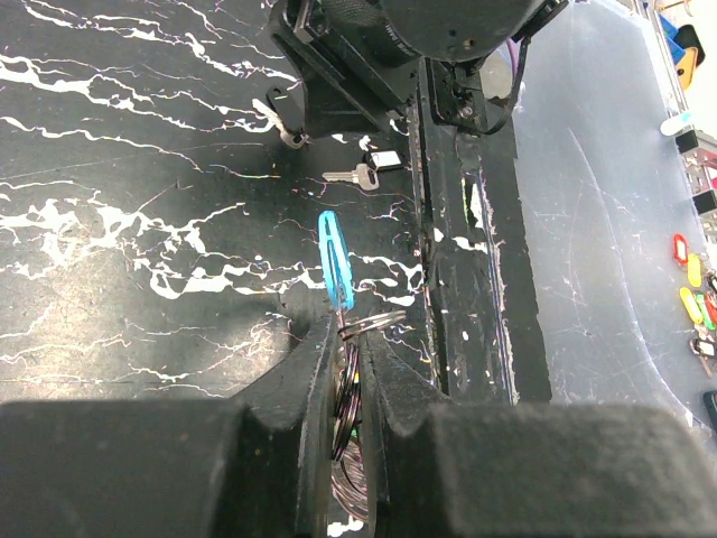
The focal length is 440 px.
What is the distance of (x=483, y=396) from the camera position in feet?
1.236

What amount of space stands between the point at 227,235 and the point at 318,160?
0.106 meters

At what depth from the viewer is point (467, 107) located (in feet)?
1.550

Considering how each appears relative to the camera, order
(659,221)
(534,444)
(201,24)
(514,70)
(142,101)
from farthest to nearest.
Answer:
(659,221) > (514,70) > (201,24) > (142,101) > (534,444)

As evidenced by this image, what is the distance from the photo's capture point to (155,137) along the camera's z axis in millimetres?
309

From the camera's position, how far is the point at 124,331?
0.265 metres

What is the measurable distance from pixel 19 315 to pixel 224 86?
8.59 inches

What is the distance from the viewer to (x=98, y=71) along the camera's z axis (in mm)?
305

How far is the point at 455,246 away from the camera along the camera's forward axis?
413 mm

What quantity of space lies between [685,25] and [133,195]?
2811 mm

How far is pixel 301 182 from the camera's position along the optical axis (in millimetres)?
354

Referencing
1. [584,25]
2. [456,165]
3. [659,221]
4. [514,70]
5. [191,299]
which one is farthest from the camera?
[584,25]

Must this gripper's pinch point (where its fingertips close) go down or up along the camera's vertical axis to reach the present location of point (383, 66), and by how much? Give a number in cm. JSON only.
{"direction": "up", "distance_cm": 13.7}

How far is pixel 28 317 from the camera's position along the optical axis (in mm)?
245

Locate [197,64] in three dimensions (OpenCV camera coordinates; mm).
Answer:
(-120, -163, 343)

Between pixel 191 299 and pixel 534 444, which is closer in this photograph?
pixel 534 444

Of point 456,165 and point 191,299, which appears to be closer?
point 191,299

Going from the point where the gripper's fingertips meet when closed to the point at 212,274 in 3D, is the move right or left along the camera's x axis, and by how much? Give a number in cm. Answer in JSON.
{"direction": "left", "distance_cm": 9.2}

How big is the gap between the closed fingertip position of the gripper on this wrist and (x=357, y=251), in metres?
0.212

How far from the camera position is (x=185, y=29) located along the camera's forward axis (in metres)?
0.347

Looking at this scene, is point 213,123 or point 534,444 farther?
point 213,123

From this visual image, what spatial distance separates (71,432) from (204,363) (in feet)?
0.863

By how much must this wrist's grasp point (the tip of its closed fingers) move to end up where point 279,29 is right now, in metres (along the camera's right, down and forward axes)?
(-0.035, -0.146, 0.079)

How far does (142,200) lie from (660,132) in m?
0.758

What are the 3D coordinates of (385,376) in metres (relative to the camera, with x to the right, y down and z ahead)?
(0.007, 0.022, 0.092)

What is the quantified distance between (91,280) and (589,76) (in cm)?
69.0

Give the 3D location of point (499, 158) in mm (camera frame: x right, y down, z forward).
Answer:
(162, -123, 475)
